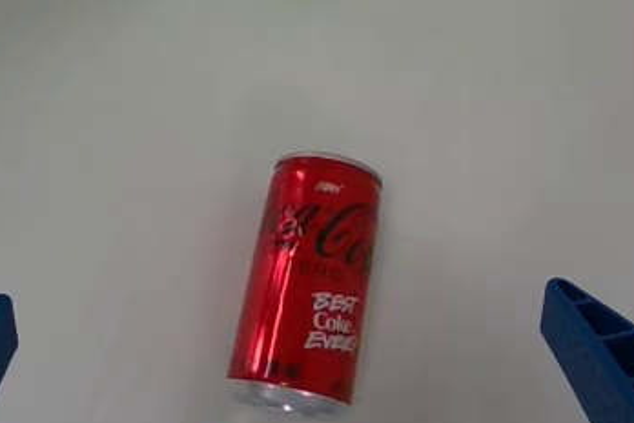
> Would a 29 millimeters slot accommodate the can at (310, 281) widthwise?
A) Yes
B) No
B
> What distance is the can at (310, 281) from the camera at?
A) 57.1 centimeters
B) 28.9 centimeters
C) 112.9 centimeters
B
